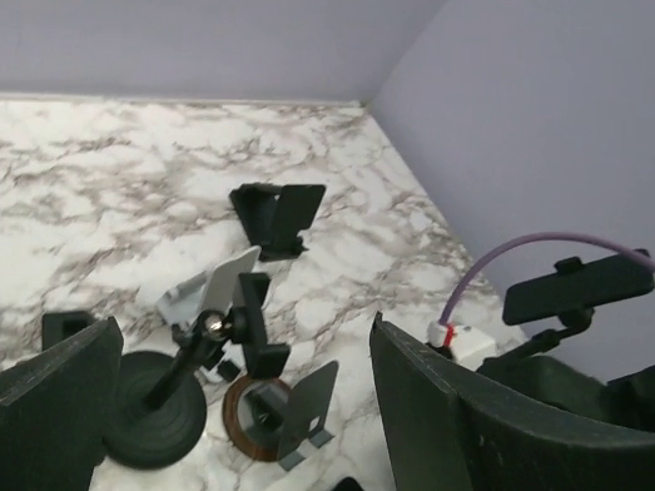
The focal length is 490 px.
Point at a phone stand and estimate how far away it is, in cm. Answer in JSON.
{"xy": [279, 206], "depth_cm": 58.6}
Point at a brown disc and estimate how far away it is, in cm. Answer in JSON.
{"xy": [263, 454], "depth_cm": 48.7}
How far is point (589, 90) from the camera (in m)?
0.711
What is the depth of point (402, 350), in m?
0.119
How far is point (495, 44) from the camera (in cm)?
79.8
